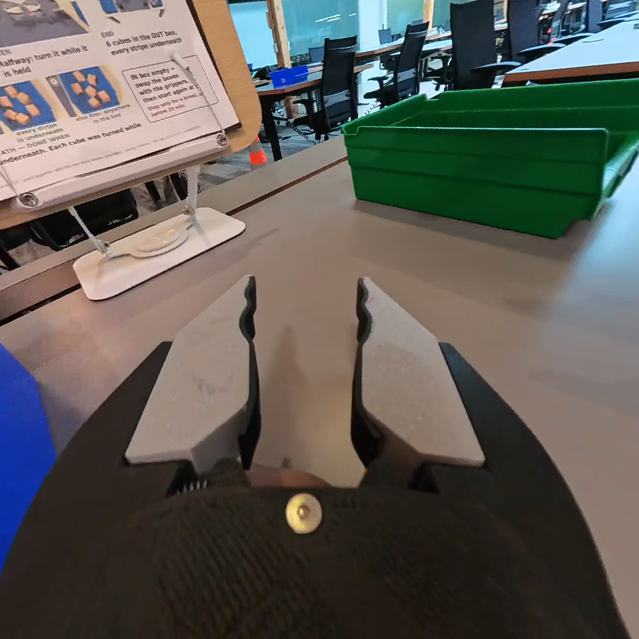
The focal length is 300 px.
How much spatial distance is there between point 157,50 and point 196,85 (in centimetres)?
4.2

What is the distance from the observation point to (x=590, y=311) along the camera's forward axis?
237 mm

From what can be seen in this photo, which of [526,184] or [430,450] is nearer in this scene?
[430,450]

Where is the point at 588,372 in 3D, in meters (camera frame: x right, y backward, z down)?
(0.172, -0.201, 0.034)

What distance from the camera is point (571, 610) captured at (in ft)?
0.150

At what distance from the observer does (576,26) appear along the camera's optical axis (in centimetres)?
449.2

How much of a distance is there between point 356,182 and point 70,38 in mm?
340

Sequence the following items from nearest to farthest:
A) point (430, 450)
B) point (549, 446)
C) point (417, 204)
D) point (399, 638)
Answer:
point (399, 638) → point (430, 450) → point (549, 446) → point (417, 204)

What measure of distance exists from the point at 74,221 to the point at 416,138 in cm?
188.4

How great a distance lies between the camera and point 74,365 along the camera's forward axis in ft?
0.881

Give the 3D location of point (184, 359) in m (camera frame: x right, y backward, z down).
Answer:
(-0.039, -0.085, 0.011)

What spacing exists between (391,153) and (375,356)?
0.361 meters

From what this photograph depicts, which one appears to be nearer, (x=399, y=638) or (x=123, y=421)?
(x=399, y=638)

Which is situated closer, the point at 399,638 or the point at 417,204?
the point at 399,638

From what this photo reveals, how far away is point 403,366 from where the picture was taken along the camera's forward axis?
8.6 cm

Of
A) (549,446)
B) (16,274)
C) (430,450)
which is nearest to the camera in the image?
(430,450)

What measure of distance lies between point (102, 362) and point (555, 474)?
320 millimetres

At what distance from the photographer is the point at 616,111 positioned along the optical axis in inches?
14.04

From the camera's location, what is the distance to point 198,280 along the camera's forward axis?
347mm

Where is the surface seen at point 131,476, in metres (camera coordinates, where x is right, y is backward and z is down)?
(-0.037, -0.058, 0.031)

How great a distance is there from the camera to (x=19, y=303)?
1.211ft

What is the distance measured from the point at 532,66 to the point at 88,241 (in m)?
2.009

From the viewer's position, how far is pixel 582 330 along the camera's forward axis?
0.225 metres
